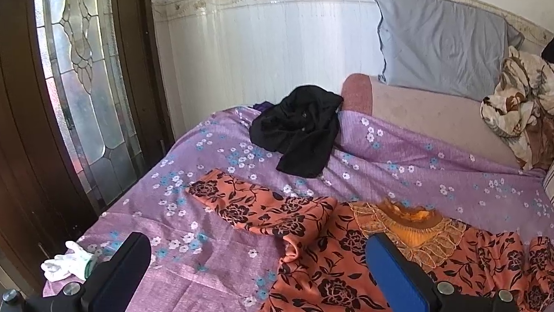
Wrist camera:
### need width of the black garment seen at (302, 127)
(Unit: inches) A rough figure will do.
9 in

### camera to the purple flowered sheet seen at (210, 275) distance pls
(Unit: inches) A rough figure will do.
15 in

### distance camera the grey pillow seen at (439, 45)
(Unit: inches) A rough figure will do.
26 in

